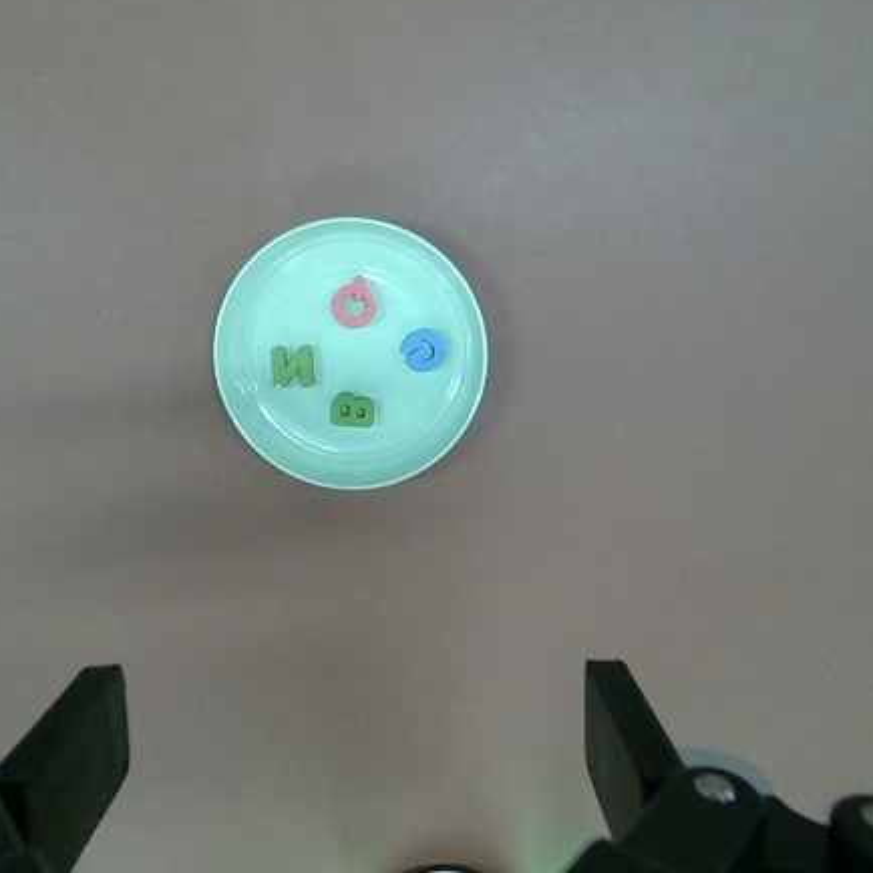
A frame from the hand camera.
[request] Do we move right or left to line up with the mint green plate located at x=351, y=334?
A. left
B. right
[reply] A
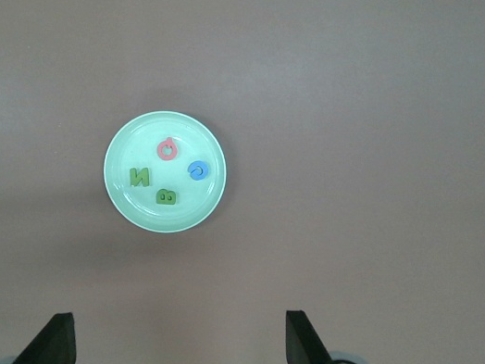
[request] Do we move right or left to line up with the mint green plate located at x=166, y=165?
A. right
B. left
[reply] B
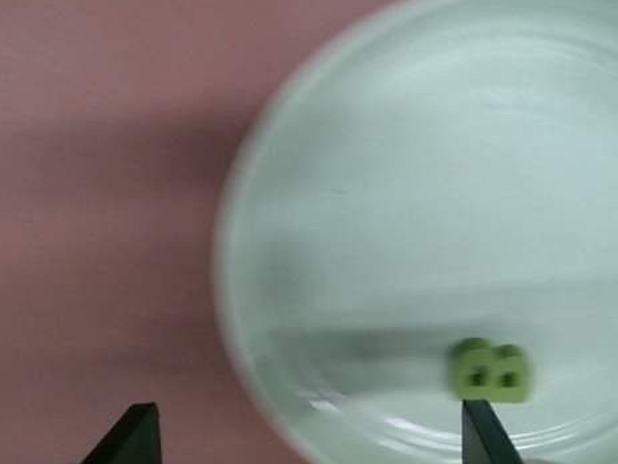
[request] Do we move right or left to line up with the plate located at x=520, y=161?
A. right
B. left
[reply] A
